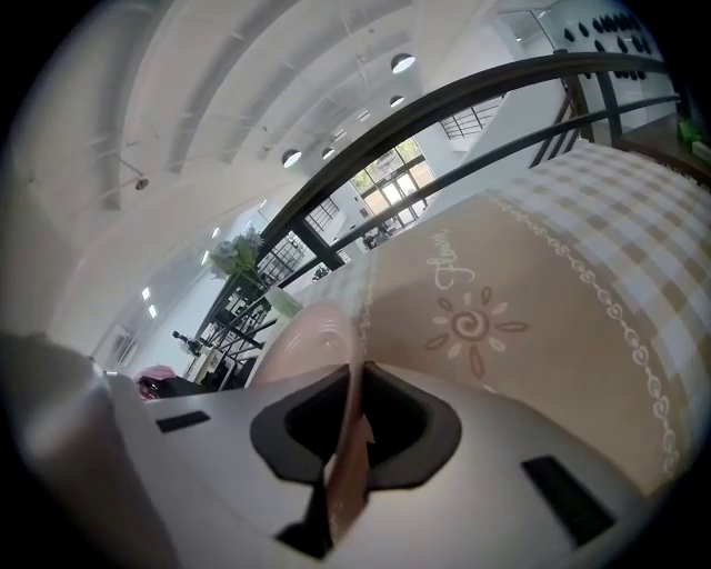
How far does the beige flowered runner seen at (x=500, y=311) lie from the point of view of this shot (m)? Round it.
0.15 metres
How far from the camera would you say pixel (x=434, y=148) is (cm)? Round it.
549 centimetres
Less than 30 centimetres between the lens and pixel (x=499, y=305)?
yes
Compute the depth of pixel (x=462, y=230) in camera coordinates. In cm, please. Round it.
29 centimetres
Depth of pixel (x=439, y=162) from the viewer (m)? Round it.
5.84 metres
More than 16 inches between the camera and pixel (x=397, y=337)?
no
